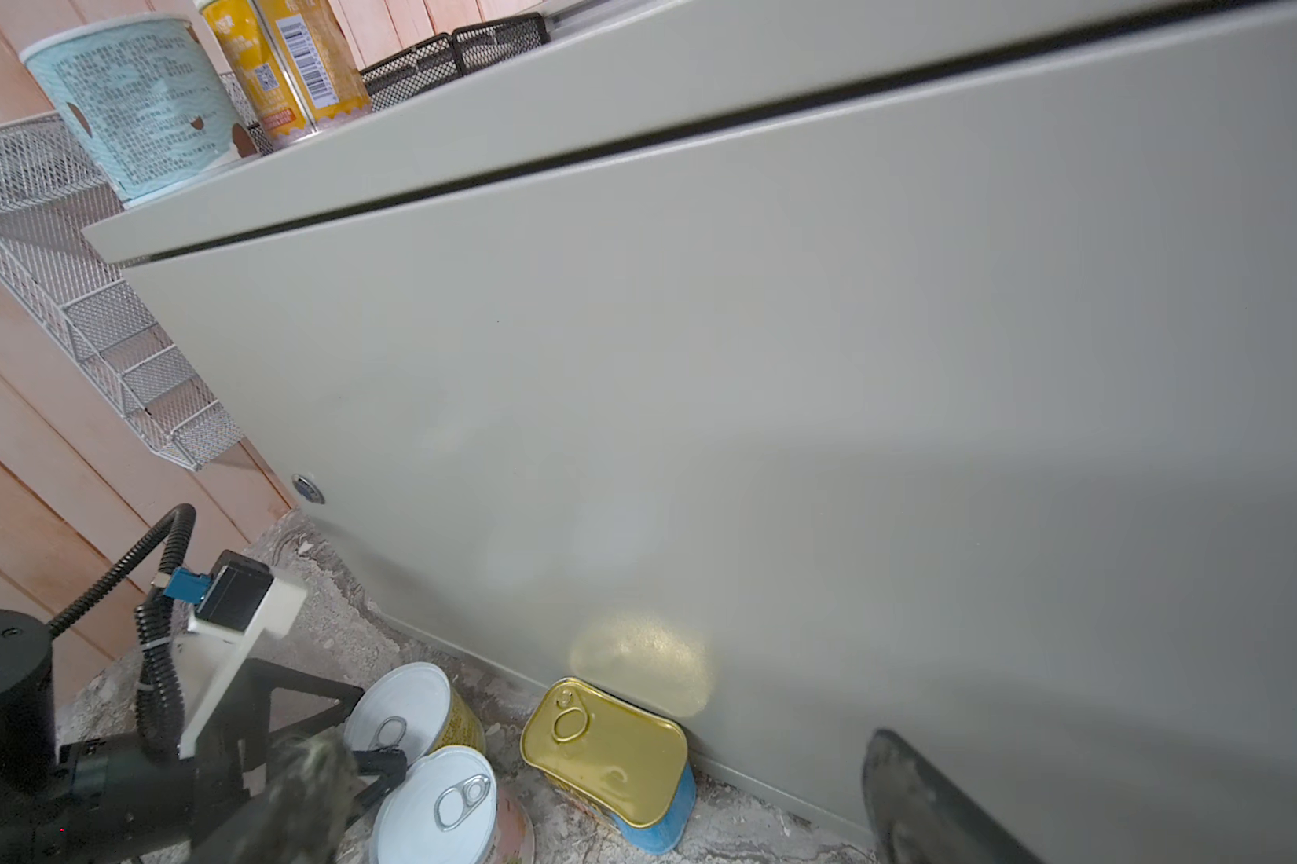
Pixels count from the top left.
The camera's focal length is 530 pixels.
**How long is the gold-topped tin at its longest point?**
Roughly 99 mm

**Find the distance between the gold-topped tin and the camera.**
Roughly 305 mm

